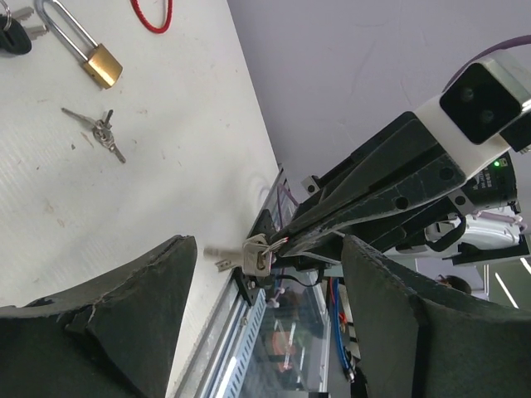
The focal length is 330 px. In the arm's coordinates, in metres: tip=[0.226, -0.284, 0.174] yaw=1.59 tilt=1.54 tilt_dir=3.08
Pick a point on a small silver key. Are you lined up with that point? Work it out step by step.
Small silver key: at (251, 254)
Going straight down, the gripper lands at: (28, 283)
Error right in the picture ≈ 0.026 m
Error up in the picture ≈ 0.008 m
Picture right, in the arm's axes = (cos(yaw), sin(yaw)) = (cos(1.59), sin(1.59)) = (-0.019, 1.000)
Picture up, in the arm's axes = (-sin(yaw), cos(yaw)) = (-1.000, -0.019)
Move = error right × picture right + error up × picture up = 0.026 × (-0.019, 1.000) + 0.008 × (-1.000, -0.019) = (-0.008, 0.026) m
Goal = tip + move = (0.226, -0.284) + (-0.008, 0.026) = (0.218, -0.258) m
Length of the move = √((-0.008)² + 0.026²) = 0.027 m
Lined up (within 0.02 m)? 0.027 ≥ 0.02, so no
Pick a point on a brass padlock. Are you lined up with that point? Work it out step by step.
Brass padlock: at (101, 64)
Going straight down, the gripper lands at: (28, 283)
Error right in the picture ≈ -0.031 m, ignoring height (the point only appears right of the landing spot because of the viewpoint)
Error up in the picture ≈ 0.179 m
Picture right, in the arm's axes = (cos(yaw), sin(yaw)) = (cos(1.59), sin(1.59)) = (-0.019, 1.000)
Picture up, in the arm's axes = (-sin(yaw), cos(yaw)) = (-1.000, -0.019)
Move = error right × picture right + error up × picture up = -0.031 × (-0.019, 1.000) + 0.179 × (-1.000, -0.019) = (-0.178, -0.034) m
Goal = tip + move = (0.226, -0.284) + (-0.178, -0.034) = (0.048, -0.318) m
Length of the move = √((-0.178)² + (-0.034)²) = 0.181 m
Lined up (within 0.02 m)? 0.181 ≥ 0.02, so no
